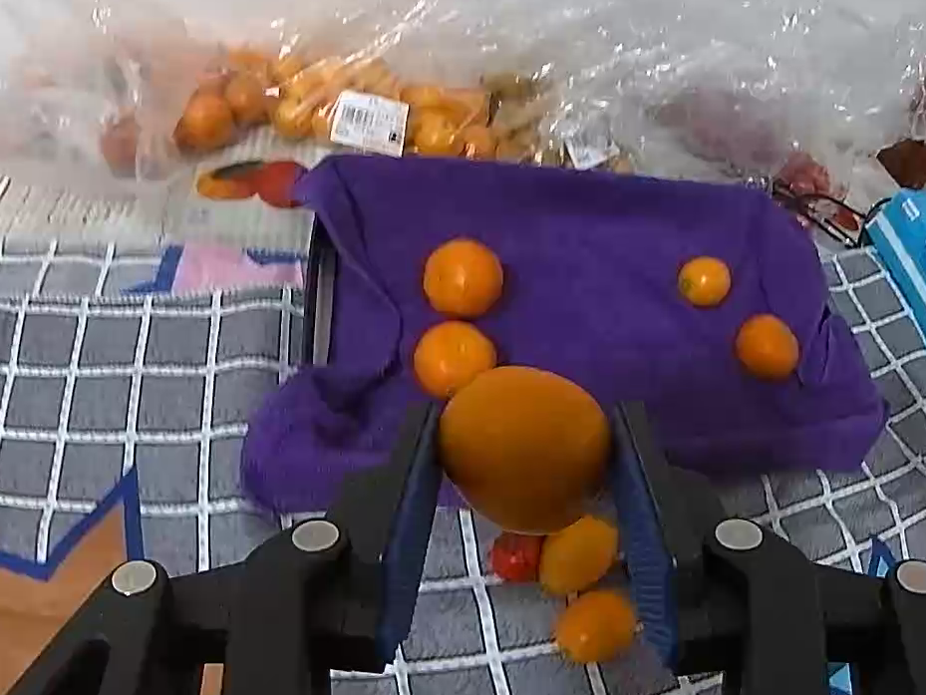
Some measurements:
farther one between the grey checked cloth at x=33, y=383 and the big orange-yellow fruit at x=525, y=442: grey checked cloth
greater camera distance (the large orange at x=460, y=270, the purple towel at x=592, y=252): purple towel
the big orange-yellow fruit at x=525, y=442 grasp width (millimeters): 32
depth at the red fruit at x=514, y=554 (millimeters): 247
